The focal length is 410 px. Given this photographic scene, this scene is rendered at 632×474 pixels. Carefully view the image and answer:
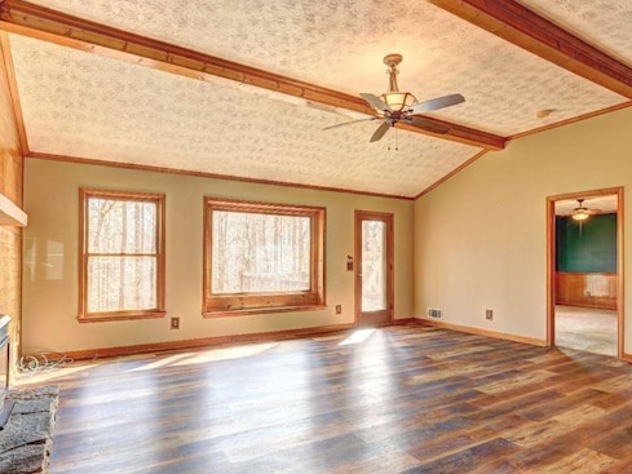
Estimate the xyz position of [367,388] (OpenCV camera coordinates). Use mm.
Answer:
(466, 1375, 3732)

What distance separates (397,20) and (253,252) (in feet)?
12.7

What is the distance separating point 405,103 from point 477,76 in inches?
39.3

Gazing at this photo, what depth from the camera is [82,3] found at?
275 centimetres

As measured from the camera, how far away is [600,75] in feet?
12.3

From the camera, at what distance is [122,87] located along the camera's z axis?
12.5 ft

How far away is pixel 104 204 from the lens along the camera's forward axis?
195 inches

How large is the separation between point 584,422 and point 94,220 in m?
5.20

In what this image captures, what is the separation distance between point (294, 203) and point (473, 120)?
267cm

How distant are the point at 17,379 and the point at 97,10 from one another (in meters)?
3.35

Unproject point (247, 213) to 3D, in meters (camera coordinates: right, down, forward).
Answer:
(-1.01, -0.34, 6.05)

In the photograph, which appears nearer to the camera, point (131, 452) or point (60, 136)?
point (131, 452)

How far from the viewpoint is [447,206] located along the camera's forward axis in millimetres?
7044

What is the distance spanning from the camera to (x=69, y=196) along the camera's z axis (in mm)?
4665

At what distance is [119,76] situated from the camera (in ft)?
12.1

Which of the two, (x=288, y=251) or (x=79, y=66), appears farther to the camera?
(x=288, y=251)

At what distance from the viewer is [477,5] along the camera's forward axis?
107 inches

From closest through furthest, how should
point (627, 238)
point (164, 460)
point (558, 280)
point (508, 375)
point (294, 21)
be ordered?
1. point (164, 460)
2. point (294, 21)
3. point (508, 375)
4. point (627, 238)
5. point (558, 280)

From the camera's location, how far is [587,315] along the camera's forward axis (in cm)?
874

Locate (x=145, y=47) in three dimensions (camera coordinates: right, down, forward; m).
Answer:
(-1.31, -1.45, 3.17)

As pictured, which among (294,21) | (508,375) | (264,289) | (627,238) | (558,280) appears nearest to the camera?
(294,21)

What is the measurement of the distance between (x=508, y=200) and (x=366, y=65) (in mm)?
3557

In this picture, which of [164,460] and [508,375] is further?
[508,375]
